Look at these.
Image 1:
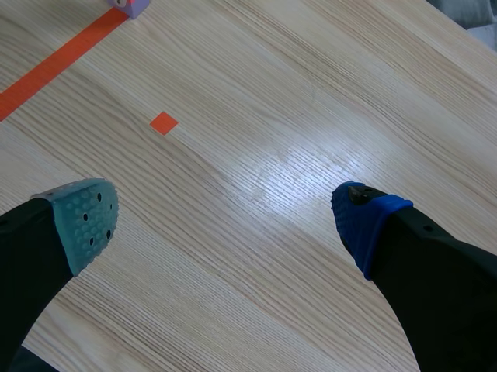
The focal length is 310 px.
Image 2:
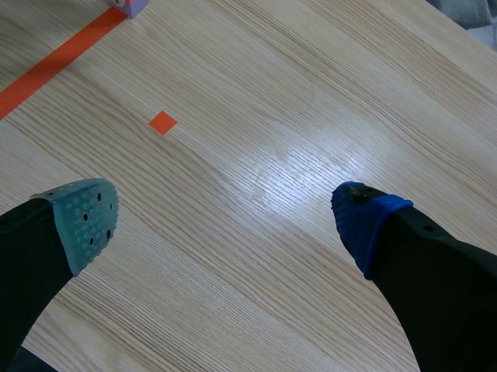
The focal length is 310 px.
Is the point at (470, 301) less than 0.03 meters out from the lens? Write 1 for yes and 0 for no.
0

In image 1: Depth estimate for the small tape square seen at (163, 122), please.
0.302 meters

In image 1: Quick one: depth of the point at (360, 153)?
0.344 meters

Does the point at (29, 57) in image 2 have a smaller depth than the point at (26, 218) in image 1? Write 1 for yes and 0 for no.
0

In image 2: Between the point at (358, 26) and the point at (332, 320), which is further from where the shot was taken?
The point at (358, 26)

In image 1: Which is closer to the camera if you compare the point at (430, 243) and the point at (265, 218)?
The point at (430, 243)

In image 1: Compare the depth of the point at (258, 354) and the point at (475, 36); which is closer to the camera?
The point at (258, 354)

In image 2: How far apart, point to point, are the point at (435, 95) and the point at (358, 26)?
0.137 meters

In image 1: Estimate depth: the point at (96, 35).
0.311 meters

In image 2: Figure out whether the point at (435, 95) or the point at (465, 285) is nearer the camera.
The point at (465, 285)

